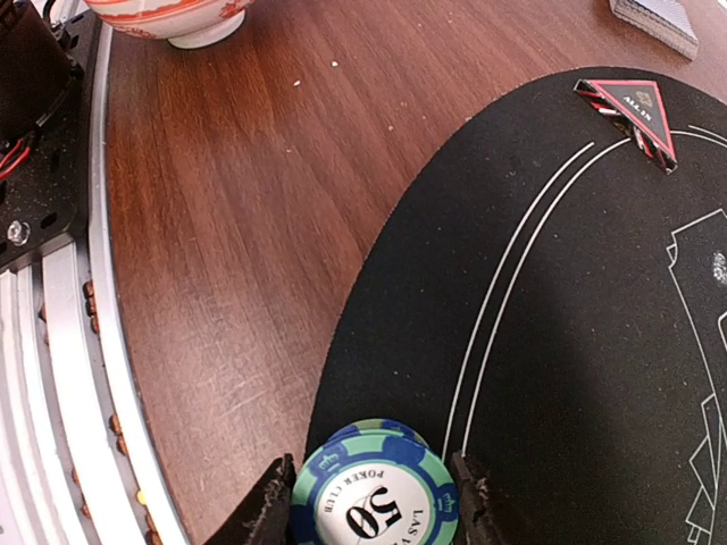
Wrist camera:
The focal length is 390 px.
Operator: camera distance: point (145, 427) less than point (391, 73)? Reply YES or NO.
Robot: YES.
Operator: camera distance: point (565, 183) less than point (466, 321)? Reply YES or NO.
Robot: NO.
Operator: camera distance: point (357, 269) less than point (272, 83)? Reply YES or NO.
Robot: YES.
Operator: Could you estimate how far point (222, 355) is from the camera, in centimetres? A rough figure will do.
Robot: 13
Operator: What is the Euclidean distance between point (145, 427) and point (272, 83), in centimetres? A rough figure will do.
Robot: 16
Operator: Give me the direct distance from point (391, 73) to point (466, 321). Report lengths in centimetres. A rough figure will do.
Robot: 12
